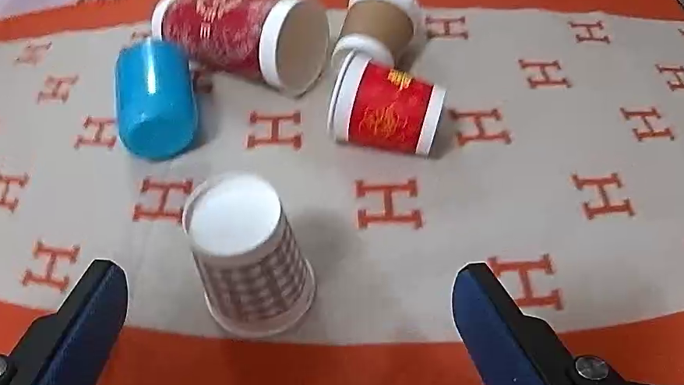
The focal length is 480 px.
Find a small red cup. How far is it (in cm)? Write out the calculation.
Pixel: (385, 111)
Edges: (332, 92), (445, 112)
Apparent size = √((445 − 332)² + (112 − 92)²) = 115 px
True size ≈ 8.4 cm
Depth = focal length × true size ÷ apparent size = 480 × 8.4 ÷ 115 = 35.1 cm
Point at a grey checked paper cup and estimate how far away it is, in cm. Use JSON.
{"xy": [251, 263], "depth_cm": 24.1}
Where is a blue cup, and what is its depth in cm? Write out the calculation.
Pixel: (153, 100)
Edges: (114, 104), (196, 93)
Apparent size = √((196 − 114)² + (104 − 93)²) = 83 px
True size ≈ 7.1 cm
Depth = focal length × true size ÷ apparent size = 480 × 7.1 ÷ 83 = 41.1 cm
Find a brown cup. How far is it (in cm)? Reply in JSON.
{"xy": [377, 21], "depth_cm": 40.9}
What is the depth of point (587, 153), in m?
0.346
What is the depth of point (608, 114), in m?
0.372
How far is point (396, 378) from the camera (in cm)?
25.5
